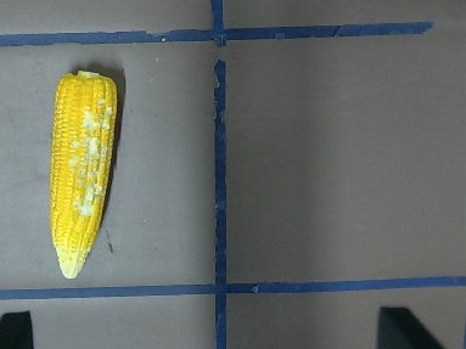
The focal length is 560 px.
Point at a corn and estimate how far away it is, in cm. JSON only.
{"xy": [84, 122], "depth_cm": 46.0}
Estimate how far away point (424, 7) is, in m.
0.486
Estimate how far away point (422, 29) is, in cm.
48.9
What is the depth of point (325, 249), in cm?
52.9
